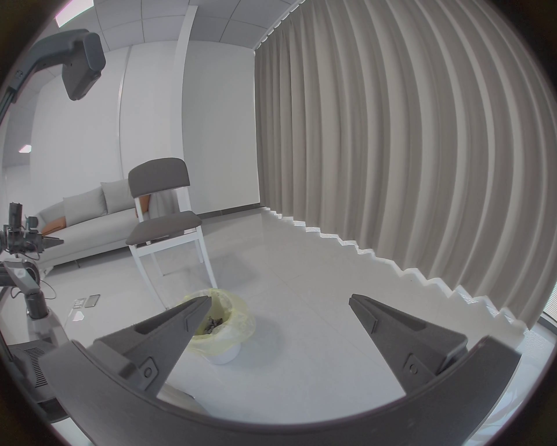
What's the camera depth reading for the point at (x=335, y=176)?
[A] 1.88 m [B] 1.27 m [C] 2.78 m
[B]
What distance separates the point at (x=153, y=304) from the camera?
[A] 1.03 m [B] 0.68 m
[B]
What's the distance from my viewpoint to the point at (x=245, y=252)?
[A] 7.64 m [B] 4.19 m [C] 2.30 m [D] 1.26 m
[D]
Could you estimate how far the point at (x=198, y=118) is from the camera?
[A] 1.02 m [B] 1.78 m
[B]
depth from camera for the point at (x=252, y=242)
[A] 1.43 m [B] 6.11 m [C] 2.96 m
[A]
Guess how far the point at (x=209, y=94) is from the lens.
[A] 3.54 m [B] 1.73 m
[B]
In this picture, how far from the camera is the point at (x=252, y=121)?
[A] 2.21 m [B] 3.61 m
[A]
